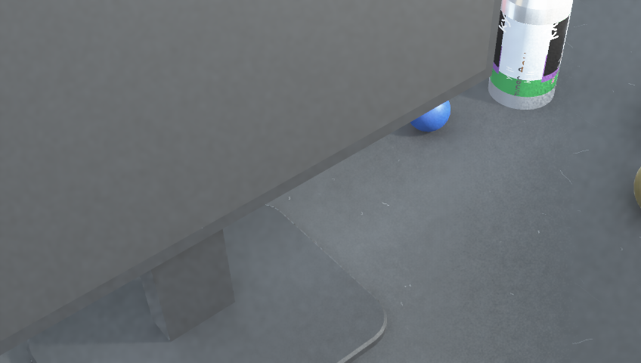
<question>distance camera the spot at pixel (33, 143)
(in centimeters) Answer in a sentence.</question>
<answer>Its depth is about 40.1 cm.</answer>
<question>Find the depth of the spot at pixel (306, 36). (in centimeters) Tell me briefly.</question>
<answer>Maybe 48.3 cm.</answer>
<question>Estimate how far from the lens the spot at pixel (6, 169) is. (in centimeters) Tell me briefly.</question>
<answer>Roughly 39.9 cm from the viewpoint.</answer>
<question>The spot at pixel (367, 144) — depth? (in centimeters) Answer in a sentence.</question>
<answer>The depth is 58.2 cm.</answer>
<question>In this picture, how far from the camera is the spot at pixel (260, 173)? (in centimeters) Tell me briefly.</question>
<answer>About 52.3 cm from the camera.</answer>
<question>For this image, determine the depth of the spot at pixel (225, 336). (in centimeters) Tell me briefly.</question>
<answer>Estimated at 57.5 cm.</answer>
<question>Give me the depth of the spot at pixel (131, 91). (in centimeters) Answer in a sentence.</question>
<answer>Its depth is about 42.2 cm.</answer>
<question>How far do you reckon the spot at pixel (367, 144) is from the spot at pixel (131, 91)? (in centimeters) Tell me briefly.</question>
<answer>Approximately 20.8 cm.</answer>
